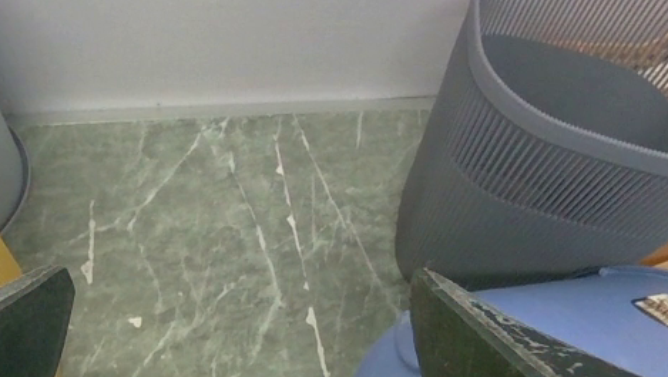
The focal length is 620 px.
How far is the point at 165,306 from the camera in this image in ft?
2.00

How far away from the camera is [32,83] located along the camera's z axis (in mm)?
697

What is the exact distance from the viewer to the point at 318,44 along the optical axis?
75.9 centimetres

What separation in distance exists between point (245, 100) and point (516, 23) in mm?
348

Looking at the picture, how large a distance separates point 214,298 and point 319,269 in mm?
120

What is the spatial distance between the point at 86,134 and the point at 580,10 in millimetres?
548

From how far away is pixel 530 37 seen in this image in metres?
0.62

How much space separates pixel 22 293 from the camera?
0.372 ft

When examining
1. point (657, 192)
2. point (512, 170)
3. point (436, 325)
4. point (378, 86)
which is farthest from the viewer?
point (378, 86)

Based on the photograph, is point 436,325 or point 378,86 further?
point 378,86

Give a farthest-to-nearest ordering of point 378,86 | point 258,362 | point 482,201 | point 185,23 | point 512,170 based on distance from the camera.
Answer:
1. point 378,86
2. point 185,23
3. point 258,362
4. point 482,201
5. point 512,170

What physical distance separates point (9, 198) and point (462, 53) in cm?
47.7

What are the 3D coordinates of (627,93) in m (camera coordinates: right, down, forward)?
(0.281, -0.092, 0.630)

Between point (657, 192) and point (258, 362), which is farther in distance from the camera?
point (258, 362)

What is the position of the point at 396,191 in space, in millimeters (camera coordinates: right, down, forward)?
(73, 4, 760)

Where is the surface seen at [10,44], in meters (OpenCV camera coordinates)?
(-0.359, -0.160, 0.648)

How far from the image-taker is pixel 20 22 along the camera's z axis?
2.069 feet

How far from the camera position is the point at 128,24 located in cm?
66.7

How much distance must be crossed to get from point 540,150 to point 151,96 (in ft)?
1.62

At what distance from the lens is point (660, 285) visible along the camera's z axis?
18.20 inches

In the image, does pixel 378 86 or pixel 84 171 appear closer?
pixel 84 171

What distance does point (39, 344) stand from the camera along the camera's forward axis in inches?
4.77

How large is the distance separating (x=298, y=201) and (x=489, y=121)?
30.0cm
